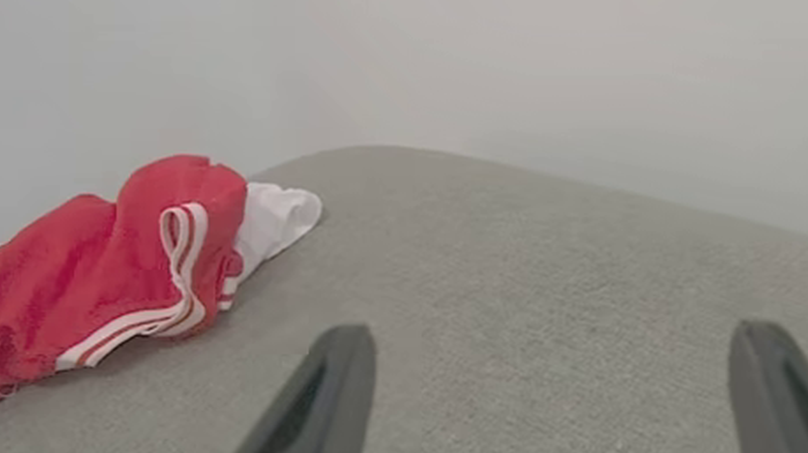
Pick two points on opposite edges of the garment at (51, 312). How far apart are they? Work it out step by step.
Physical size ≈ 7.0 cm
Endpoints: (16, 235), (76, 367)
Size in pixels = √((76 - 16)² + (367 - 235)²) = 145 px
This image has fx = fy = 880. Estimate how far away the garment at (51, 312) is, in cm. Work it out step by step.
Distance = focal length × physical size / size in pixels = 880 × 7.0 / 145 = 42.5 cm
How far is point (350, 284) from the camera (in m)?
0.440
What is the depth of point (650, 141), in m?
0.644
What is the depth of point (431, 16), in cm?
73.5
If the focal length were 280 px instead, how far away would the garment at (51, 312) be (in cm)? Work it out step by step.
Distance = focal length × physical size / size in pixels = 280 × 7.0 / 145 = 13.5 cm
